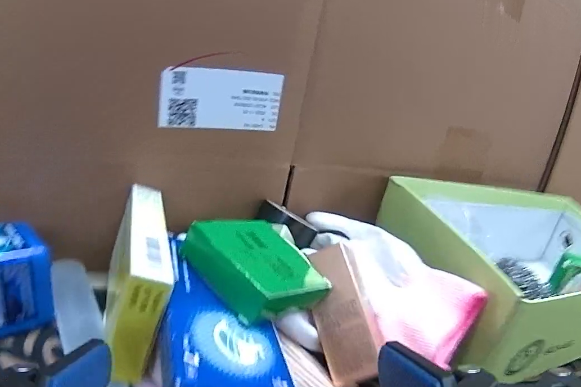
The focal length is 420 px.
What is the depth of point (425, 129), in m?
0.318
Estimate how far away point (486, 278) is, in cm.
22.2
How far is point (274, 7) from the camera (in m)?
0.237
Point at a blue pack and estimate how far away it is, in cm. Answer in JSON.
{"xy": [3, 264], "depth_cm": 20.6}
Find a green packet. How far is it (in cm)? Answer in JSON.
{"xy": [262, 276], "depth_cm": 20.4}
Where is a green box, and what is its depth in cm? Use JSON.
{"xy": [549, 329], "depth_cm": 22.1}
